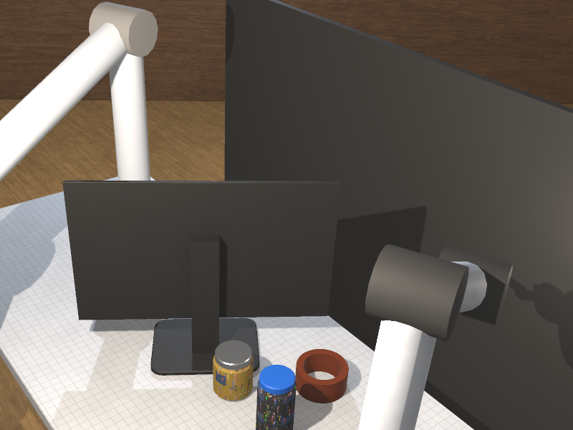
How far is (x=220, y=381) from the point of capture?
4.490ft

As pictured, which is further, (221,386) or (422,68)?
(422,68)

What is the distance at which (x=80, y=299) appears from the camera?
1.43m

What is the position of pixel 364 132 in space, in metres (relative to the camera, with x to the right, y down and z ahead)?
(0.199, -0.210, 1.831)

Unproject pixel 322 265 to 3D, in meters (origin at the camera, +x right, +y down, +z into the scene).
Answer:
(0.072, 0.101, 1.438)

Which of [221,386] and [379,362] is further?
[221,386]

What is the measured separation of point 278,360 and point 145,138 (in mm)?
543

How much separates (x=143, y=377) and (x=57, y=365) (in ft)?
0.58

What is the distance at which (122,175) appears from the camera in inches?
61.00

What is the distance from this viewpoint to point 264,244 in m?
1.40

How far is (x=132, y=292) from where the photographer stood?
142.9cm

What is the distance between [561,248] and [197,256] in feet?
2.40

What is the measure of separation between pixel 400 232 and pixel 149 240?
0.72 metres

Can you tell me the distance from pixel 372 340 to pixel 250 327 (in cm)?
58.9

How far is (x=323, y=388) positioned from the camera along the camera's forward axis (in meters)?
1.38

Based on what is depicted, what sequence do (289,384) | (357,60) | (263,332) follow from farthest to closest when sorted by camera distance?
(357,60), (263,332), (289,384)

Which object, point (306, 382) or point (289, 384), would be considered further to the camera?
point (306, 382)

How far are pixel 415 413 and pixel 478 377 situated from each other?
85.5 centimetres

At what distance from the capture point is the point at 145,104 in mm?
1495

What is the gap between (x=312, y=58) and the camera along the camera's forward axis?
6.274 ft

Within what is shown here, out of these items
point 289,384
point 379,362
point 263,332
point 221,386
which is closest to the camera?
point 379,362

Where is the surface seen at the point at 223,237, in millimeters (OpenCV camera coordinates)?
(-120, 43, 1384)

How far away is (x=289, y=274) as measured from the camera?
144.2 cm
